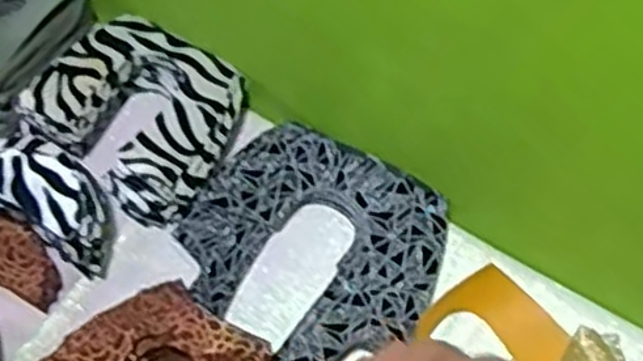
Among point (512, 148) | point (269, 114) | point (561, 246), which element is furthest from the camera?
point (269, 114)

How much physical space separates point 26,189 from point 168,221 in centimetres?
11.4

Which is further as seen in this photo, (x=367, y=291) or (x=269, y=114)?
(x=269, y=114)

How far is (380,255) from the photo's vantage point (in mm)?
664

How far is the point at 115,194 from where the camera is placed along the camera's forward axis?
0.70m

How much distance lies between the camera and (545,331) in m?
0.65

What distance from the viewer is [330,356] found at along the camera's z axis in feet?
2.03

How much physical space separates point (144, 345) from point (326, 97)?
0.784ft

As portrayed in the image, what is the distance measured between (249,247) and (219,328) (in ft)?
0.31

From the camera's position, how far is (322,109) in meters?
0.71

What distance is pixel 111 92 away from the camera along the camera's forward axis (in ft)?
2.36

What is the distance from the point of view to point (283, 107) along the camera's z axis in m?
0.74

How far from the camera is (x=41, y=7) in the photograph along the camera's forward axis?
0.73m

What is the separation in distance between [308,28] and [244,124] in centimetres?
11.6

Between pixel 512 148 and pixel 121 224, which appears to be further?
pixel 121 224

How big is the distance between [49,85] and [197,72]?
119 millimetres

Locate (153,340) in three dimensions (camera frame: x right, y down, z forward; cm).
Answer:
(-11.9, 11.4, 62.0)

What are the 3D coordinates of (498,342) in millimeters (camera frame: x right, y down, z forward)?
(133, 122, 663)

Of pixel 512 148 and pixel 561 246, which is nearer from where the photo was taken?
pixel 512 148

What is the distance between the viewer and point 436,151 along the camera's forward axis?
64.8cm

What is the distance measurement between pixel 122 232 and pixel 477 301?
28.2 centimetres

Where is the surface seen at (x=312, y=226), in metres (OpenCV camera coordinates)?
(-0.008, 0.037, 0.695)

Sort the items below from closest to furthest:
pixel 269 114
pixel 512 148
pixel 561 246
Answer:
pixel 512 148 < pixel 561 246 < pixel 269 114
